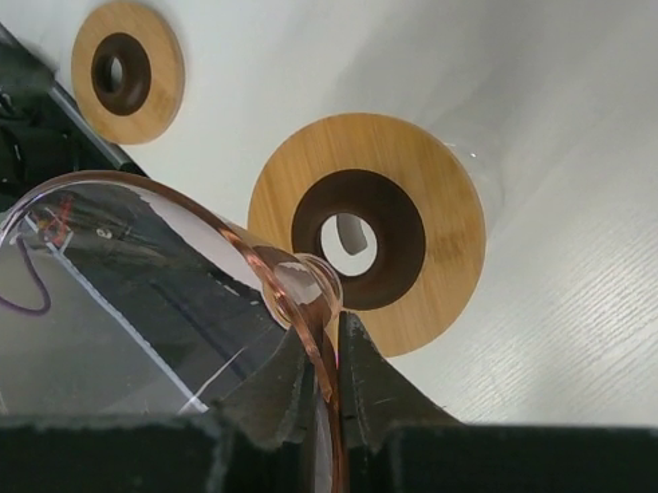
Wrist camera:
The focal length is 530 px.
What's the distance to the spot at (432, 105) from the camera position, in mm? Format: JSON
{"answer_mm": 367}

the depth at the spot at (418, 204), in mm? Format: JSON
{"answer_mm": 240}

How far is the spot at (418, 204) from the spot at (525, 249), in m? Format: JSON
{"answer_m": 0.153}

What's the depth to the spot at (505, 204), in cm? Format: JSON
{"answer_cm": 35.9}

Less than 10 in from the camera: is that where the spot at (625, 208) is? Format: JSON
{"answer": false}

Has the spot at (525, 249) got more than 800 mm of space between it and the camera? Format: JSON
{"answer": false}

